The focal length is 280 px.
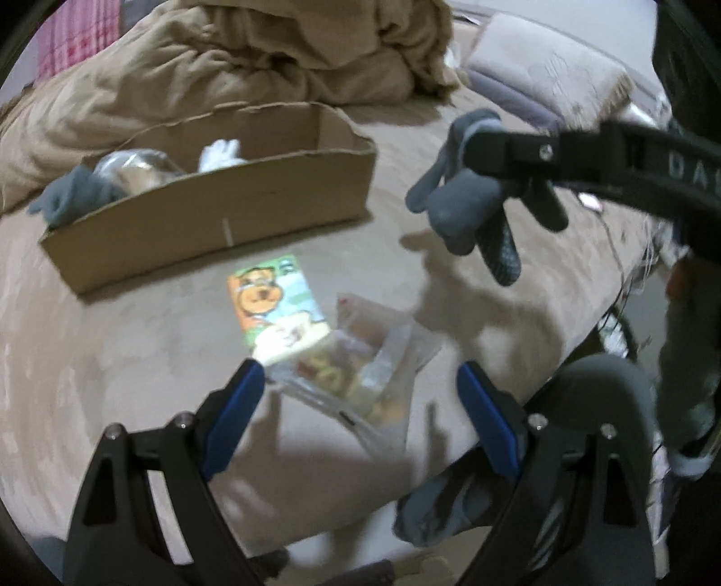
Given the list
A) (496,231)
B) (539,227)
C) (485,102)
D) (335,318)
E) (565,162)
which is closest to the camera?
(565,162)

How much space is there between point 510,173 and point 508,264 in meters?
0.053

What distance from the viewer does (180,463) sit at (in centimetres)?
5.0

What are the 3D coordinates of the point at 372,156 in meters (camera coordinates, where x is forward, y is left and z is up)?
(0.180, -0.010, 0.096)

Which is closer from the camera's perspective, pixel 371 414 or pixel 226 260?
pixel 371 414

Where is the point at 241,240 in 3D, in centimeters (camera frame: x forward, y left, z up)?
(18.8, 8.6, 3.8)

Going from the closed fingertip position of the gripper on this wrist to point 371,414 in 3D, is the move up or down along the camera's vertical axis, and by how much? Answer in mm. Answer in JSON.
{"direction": "down", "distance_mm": 26}

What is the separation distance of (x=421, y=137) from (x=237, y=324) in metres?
0.385

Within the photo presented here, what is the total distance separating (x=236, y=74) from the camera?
0.928ft

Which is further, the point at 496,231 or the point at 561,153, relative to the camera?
the point at 496,231

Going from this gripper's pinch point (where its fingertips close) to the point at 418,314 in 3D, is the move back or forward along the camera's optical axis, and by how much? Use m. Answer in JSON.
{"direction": "forward", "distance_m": 0.056}

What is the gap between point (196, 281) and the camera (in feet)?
0.560

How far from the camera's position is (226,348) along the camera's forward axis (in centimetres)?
15.1

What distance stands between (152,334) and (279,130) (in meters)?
0.219

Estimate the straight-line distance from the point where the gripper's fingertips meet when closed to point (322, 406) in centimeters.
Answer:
3.8

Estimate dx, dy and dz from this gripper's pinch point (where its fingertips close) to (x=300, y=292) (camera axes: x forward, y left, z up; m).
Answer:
(0.024, 0.033, 0.035)

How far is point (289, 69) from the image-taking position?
31.8 centimetres

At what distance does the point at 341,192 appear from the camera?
0.196 m

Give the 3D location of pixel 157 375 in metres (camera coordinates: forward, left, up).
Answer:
(0.129, 0.121, -0.050)

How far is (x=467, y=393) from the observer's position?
100mm

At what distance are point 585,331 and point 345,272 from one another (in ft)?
0.857

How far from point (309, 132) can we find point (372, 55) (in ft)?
0.920

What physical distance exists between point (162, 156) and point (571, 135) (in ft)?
0.869

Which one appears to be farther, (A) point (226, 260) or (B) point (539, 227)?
(B) point (539, 227)

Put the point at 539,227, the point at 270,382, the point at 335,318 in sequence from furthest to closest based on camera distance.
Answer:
the point at 539,227 > the point at 335,318 > the point at 270,382

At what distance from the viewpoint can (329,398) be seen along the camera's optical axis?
0.414ft

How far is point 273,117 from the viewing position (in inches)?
8.77
